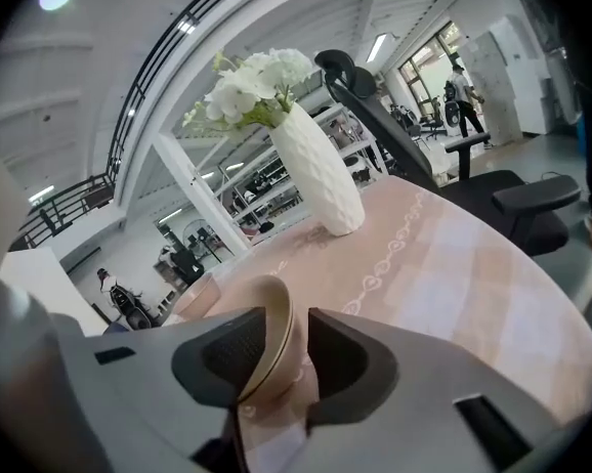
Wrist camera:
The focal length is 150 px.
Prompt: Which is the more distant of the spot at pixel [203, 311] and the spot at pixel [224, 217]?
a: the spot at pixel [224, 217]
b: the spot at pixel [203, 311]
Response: a

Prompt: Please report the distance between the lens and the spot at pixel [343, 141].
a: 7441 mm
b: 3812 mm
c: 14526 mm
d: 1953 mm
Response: d

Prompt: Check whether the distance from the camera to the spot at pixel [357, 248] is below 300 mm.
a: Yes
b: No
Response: a

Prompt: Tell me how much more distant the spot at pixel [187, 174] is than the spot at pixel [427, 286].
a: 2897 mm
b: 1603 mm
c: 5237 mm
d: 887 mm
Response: b

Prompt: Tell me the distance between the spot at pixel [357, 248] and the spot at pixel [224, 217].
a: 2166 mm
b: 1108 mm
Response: a

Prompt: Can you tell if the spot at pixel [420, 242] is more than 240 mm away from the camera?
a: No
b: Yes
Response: a

